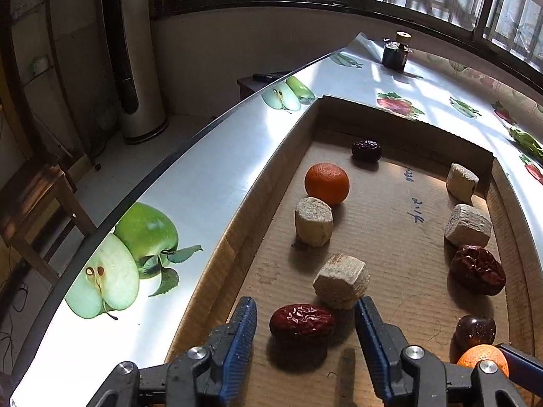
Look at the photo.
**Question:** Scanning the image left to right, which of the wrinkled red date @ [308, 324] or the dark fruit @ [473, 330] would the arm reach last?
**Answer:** The dark fruit

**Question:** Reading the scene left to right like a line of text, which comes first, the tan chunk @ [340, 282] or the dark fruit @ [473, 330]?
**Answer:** The tan chunk

